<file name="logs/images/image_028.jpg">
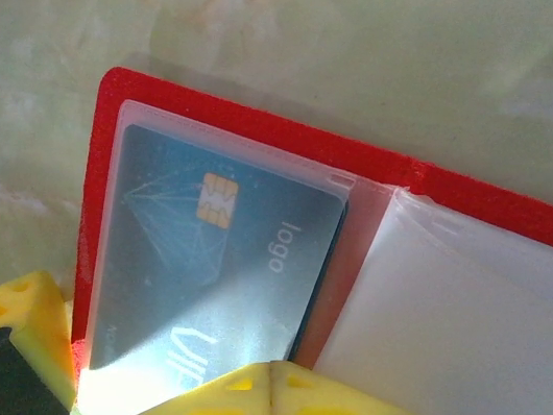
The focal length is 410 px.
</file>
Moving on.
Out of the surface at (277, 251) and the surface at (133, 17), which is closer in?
surface at (277, 251)
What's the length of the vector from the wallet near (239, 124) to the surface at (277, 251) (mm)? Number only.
27
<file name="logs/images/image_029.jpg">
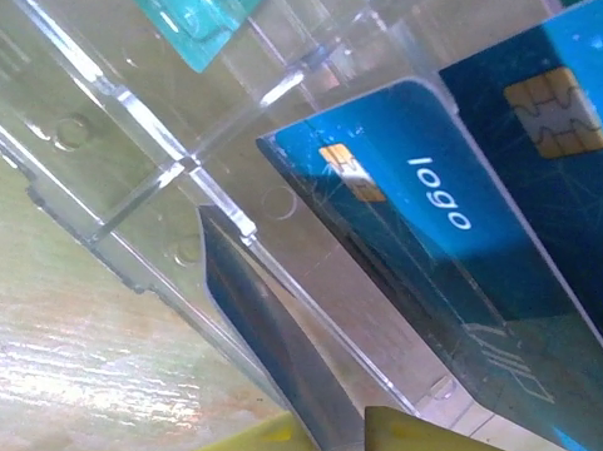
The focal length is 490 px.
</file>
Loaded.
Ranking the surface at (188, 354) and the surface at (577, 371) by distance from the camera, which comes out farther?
surface at (188, 354)
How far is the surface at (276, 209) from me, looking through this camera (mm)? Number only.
124
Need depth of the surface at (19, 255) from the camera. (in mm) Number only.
115
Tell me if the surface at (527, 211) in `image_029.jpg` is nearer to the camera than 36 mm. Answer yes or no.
No
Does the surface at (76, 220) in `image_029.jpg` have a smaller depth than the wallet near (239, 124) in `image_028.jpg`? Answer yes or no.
No
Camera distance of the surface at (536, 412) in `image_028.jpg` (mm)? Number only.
72
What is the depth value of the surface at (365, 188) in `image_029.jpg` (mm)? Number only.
74
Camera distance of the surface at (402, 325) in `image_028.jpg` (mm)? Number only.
78
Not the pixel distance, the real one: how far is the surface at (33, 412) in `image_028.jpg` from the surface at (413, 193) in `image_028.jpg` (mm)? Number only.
105
